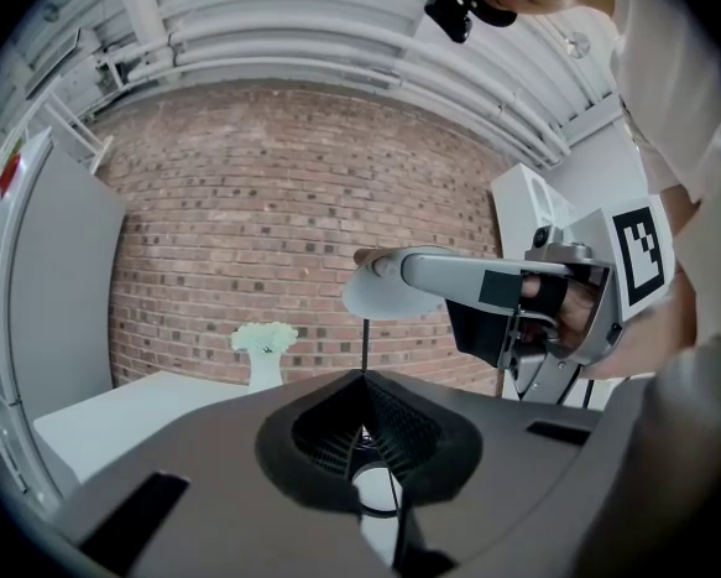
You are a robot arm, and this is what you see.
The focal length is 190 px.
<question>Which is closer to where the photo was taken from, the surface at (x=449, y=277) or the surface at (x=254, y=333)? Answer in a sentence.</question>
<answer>Of the surface at (x=449, y=277) and the surface at (x=254, y=333), the camera is closer to the surface at (x=449, y=277).</answer>
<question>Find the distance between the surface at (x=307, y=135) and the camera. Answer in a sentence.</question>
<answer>The depth of the surface at (x=307, y=135) is 79.7 centimetres.</answer>
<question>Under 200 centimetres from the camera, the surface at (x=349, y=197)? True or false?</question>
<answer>true</answer>
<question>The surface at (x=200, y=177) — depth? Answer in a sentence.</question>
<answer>Seen from the camera, the surface at (x=200, y=177) lies at a depth of 64.5 centimetres.</answer>
